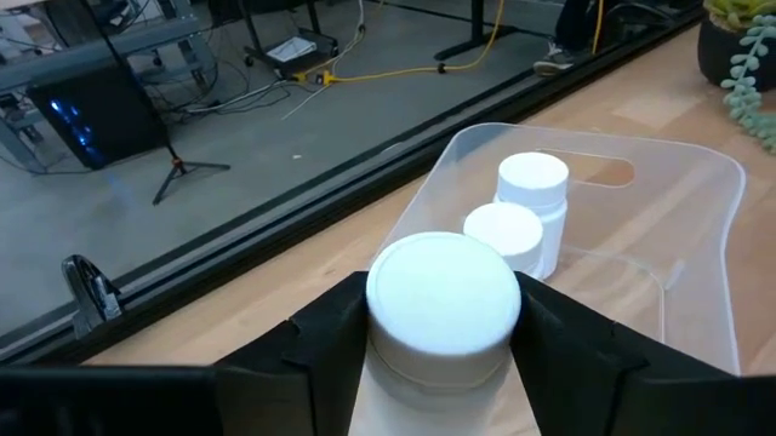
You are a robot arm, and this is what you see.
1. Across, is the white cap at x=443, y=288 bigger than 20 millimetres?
Yes
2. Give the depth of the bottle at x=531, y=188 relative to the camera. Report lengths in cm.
20.8 centimetres
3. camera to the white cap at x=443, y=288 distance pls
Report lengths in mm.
95 millimetres
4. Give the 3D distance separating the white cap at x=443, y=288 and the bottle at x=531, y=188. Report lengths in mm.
133 millimetres
